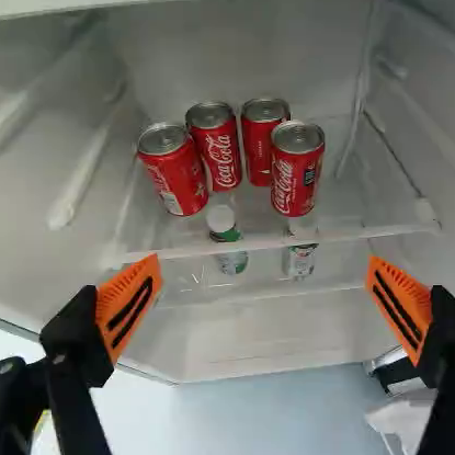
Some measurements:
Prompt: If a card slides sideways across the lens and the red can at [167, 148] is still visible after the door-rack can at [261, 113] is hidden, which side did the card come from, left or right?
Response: right

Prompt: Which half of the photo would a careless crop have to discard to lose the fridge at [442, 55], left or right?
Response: right

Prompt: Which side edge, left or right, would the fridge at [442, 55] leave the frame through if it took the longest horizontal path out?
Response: left

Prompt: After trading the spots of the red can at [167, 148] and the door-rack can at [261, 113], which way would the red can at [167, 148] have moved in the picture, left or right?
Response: right

